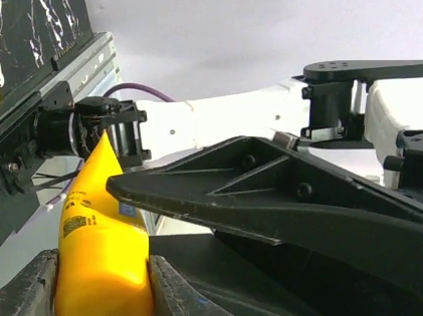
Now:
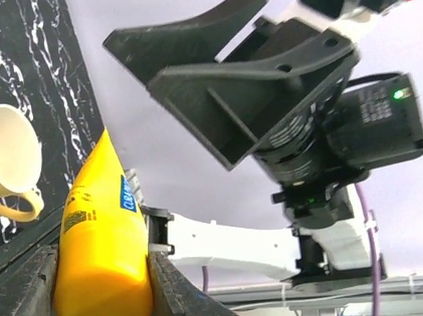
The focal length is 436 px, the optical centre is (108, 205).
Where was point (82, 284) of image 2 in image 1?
moved
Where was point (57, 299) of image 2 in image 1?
on the gripper
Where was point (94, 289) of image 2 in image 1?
moved
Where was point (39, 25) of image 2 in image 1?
out of view
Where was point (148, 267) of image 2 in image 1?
moved
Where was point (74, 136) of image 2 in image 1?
out of view
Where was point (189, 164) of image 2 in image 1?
[175, 33]
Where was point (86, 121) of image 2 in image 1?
out of view
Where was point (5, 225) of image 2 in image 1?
out of view
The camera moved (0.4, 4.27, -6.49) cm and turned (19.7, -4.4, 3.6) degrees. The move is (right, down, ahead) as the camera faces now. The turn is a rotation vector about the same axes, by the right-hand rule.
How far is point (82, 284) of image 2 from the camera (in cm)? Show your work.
In image 1: it moved, so can't triangulate
Estimated depth ≈ 11.8 cm
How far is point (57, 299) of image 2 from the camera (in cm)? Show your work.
In image 1: it moves with the camera, so can't triangulate
Estimated depth ≈ 12.2 cm
